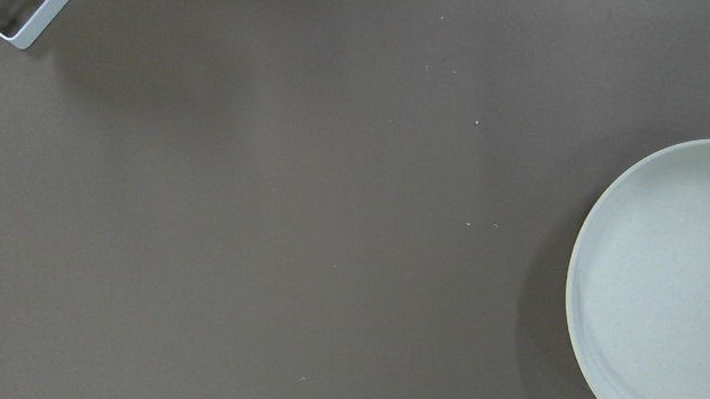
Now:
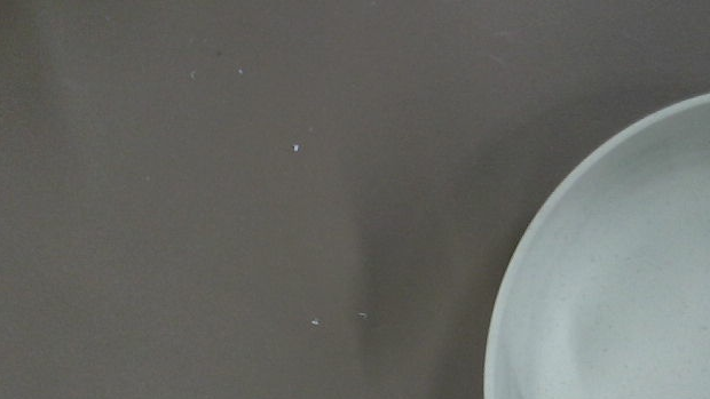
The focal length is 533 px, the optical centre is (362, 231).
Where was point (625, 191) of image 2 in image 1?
[652, 182]
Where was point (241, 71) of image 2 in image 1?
[451, 69]
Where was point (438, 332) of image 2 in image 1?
[533, 241]
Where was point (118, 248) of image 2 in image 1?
[362, 155]
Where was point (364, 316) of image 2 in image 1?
[494, 223]
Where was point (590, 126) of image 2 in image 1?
[638, 143]
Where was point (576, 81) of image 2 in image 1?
[635, 117]
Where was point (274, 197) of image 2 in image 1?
[456, 144]
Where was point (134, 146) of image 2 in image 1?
[382, 99]
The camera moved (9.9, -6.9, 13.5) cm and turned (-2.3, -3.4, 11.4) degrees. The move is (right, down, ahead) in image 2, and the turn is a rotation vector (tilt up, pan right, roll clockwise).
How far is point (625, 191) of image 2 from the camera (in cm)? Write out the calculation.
Same point in image 1: (652, 182)
Lens distortion: small
Without the rotation = (652, 182) rotated by (2.3, 3.4, -11.4) degrees = (678, 96)
Shift in y = 96 - 191 = -95 px
Pixels from centre = 96 - 231 = -135 px
Depth = (focal length × move down - pixels from centre × move ahead) / shift = (533 × (-6.9) - (-135) × 13.5) / (-95) = (-3677.7 - (-1822.5)) / (-95) = -1855.2 / (-95) = 19.5 cm
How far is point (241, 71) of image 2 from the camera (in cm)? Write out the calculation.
Same point in image 1: (451, 69)
Lens distortion: small
Without the rotation = (451, 69) rotated by (2.3, 3.4, -11.4) degrees = (448, 26)
Shift in x = 448 - 241 = 207 px
Pixels from centre = 448 - 362 = 86 px
Depth = (focal length × move right - pixels from centre × move ahead) / shift = (533 × 9.9 - 86 × 13.5) / 207 = (5276.7 - 1161) / 207 = 4115.7 / 207 = 19.9 cm
